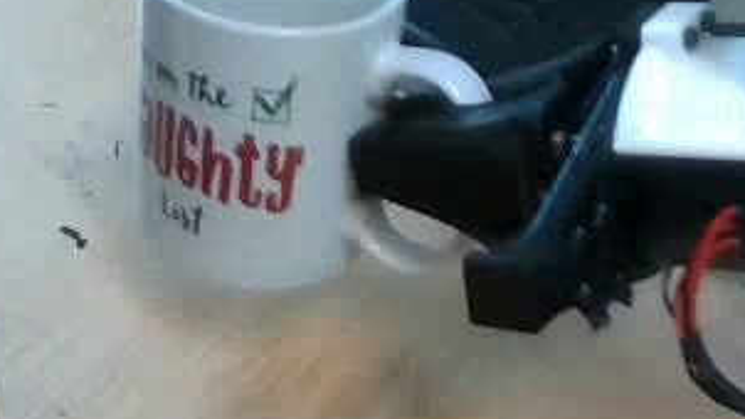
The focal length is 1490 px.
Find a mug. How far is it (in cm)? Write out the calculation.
Location: (272, 8)
Opposite edges: (141, 99), (489, 99)
Span in the image = 489 - 141 = 348 px
Real span ≈ 10.7 cm
Depth = focal length * real span / span in the image = 1490 * 10.7 / 348 = 45.8 cm
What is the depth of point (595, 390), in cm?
53.0
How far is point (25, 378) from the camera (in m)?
0.492
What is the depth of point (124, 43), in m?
0.628
